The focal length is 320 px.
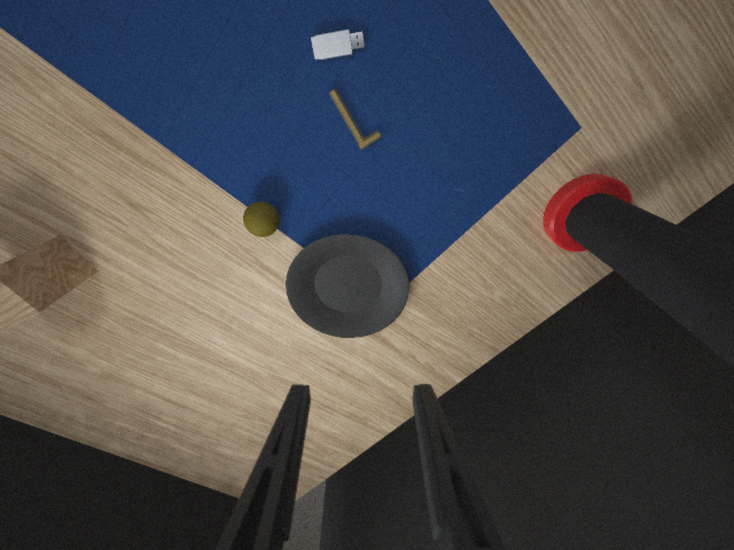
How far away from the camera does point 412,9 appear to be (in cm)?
29.0

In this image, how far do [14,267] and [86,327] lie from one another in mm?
159

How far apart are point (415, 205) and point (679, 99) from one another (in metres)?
0.281

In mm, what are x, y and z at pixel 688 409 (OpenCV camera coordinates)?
(392, 164, 394)

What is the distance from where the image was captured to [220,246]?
0.408 m

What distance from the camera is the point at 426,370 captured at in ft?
1.712

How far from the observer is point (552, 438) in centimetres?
49.9

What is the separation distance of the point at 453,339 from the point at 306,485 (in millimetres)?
488

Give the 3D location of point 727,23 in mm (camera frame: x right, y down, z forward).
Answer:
(330, -230, 296)

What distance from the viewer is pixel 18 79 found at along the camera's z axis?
316 mm

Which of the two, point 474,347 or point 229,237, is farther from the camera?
point 474,347

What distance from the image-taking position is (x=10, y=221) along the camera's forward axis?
0.390m

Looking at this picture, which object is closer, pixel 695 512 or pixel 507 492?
pixel 695 512

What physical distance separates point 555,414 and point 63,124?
2.443 ft

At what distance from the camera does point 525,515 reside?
470mm

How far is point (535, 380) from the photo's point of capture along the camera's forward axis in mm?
575

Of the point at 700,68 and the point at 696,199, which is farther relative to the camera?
the point at 696,199

